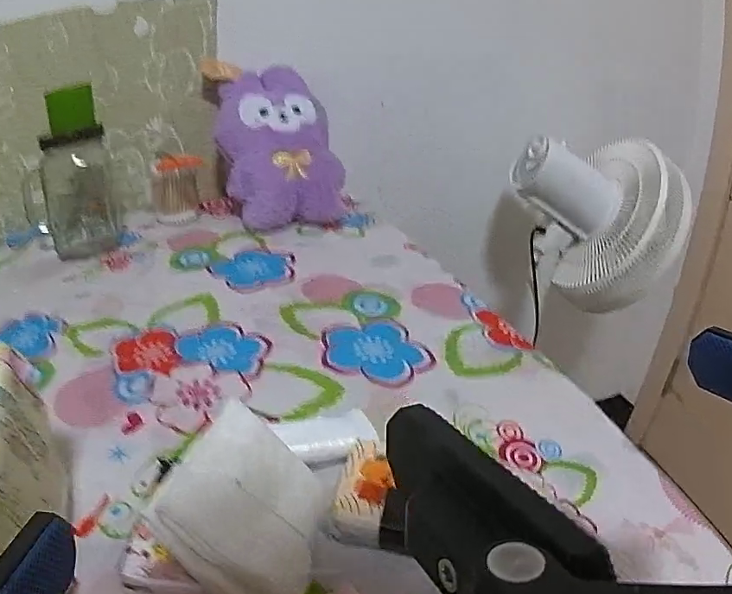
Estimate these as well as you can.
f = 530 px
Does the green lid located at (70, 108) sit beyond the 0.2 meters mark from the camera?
Yes
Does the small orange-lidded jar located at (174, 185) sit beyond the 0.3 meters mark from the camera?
Yes
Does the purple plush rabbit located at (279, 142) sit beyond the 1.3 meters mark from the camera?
No
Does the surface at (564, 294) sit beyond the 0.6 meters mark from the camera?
Yes
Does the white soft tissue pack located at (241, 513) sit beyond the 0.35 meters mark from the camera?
No
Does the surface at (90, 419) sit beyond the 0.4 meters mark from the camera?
No
